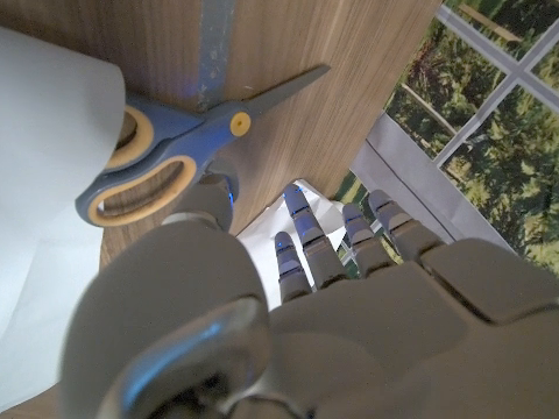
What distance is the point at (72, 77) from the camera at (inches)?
4.0
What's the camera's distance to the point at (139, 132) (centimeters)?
15.0
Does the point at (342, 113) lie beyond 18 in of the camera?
No.
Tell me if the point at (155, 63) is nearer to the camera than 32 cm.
Yes.
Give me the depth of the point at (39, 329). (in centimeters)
21.1
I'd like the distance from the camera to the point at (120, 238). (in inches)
8.1
